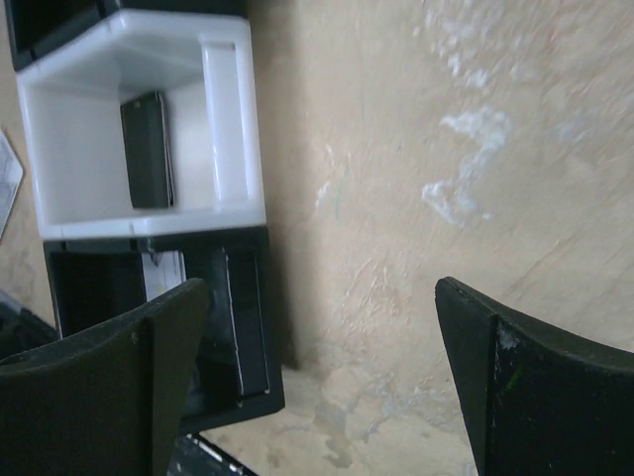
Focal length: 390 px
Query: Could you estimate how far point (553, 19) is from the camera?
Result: Approx. 0.168 m
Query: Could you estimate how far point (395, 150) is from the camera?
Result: Approx. 0.215 m
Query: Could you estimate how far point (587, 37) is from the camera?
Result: Approx. 0.162 m
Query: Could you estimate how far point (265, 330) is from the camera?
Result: Approx. 0.241 m
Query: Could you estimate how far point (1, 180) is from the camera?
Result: Approx. 0.499 m
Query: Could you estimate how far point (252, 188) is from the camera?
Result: Approx. 0.232 m
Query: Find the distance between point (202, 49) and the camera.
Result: Approx. 0.221 m
